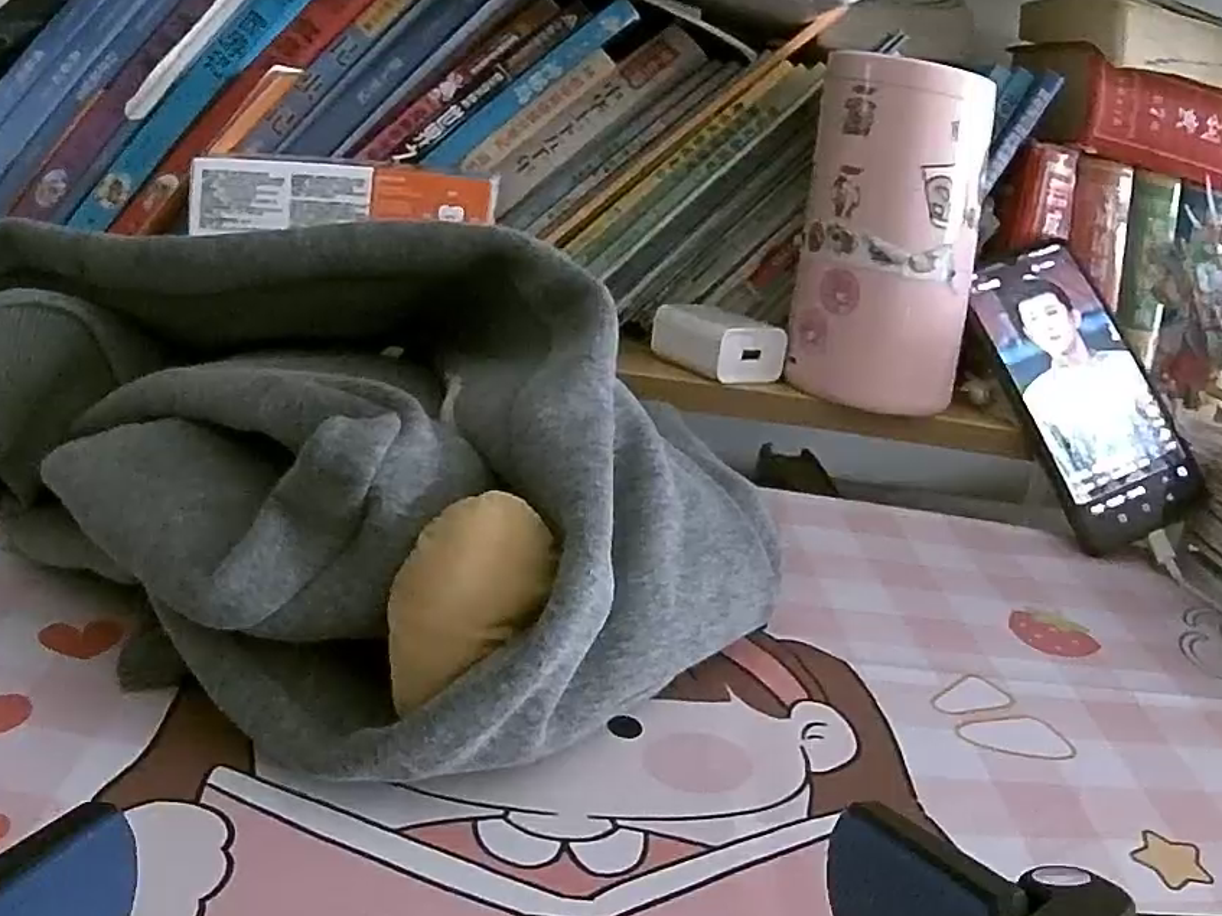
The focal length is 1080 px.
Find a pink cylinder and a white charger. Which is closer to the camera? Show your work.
Pink cylinder: at (900, 124), depth ≈ 42.4 cm
White charger: at (724, 346), depth ≈ 48.2 cm
Depths: 42.4 < 48.2
Closer: pink cylinder
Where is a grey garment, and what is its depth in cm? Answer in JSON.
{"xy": [195, 424], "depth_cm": 28.0}
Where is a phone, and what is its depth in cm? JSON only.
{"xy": [1108, 445], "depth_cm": 45.5}
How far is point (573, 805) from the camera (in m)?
0.252
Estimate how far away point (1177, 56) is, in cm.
45.2
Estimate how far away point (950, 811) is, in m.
0.257
